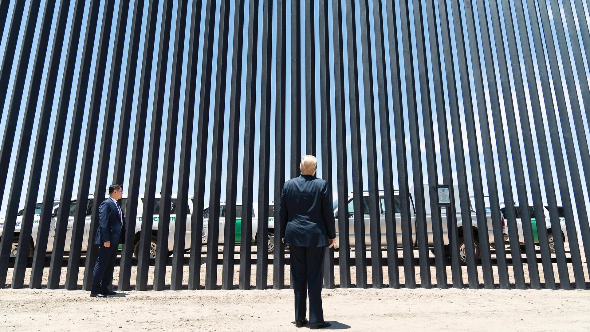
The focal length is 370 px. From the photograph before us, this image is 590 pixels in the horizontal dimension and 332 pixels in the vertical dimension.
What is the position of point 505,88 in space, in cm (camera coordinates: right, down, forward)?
(297, -110, 520)

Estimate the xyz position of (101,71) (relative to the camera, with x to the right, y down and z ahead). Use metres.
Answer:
(-2.66, -1.29, 5.05)

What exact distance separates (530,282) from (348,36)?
4141mm

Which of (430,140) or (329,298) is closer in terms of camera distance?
(329,298)

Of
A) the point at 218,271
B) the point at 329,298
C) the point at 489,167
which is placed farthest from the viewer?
the point at 218,271

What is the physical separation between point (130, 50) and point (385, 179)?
155 inches

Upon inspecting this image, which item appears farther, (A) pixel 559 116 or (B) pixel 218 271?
(B) pixel 218 271

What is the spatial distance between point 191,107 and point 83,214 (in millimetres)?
1907

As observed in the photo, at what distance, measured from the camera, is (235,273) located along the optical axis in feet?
22.0

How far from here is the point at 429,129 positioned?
197 inches

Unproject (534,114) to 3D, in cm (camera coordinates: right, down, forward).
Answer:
(335, -71, 514)

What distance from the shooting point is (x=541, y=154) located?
503 centimetres

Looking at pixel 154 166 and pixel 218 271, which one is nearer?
pixel 154 166

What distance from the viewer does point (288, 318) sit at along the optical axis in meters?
3.30

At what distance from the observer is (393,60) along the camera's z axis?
5.27 metres

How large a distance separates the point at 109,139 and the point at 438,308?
4424 mm

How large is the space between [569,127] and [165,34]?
5.79 m

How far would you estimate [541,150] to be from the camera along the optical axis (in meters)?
5.04

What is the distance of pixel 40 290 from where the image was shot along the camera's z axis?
4484 mm

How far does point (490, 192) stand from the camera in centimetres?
484

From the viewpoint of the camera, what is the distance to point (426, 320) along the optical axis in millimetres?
3244

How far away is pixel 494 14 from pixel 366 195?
4.02 metres

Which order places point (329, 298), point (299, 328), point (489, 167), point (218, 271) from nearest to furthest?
point (299, 328), point (329, 298), point (489, 167), point (218, 271)
